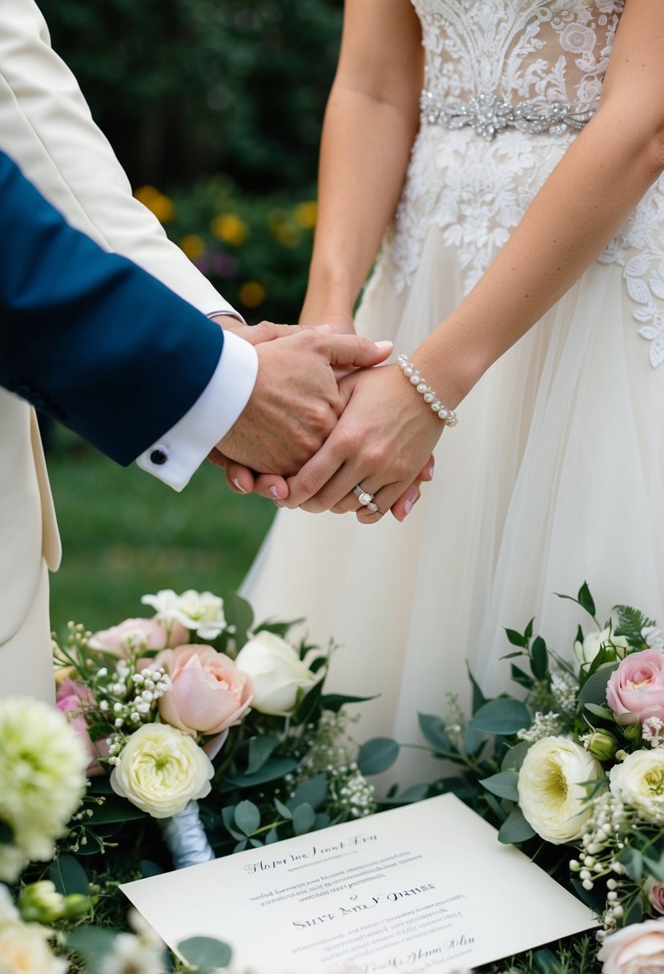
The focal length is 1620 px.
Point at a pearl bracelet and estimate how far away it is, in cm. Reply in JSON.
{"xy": [427, 392], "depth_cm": 114.2}
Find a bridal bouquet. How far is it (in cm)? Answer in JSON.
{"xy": [207, 727], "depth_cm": 108.2}
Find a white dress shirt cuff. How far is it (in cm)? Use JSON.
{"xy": [204, 416], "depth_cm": 104.3}
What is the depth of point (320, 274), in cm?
127.3
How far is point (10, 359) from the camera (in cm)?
95.7
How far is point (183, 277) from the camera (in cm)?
113.4
